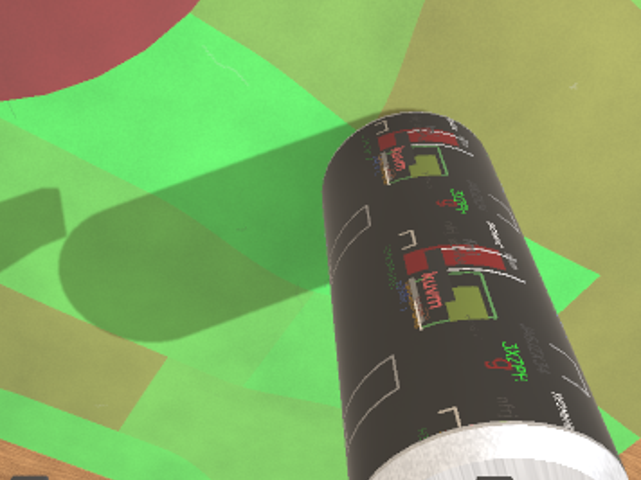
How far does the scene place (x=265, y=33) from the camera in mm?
237

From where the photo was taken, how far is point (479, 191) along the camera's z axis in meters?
0.215

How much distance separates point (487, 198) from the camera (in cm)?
21.4

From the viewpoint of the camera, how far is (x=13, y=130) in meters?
0.249

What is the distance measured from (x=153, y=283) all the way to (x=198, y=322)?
2.3 centimetres

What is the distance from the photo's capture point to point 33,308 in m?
0.286

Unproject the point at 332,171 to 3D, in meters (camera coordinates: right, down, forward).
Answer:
(0.003, -0.020, 0.249)

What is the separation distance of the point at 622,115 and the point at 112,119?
0.502ft

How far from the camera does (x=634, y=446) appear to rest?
1.605 metres

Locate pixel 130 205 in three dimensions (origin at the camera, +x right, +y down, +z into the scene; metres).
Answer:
(-0.062, -0.011, 0.265)

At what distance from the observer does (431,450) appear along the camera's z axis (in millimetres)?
145

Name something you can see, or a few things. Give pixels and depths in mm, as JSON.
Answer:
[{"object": "can", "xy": [452, 360], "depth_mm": 159}]

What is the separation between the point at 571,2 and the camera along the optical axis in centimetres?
23.8
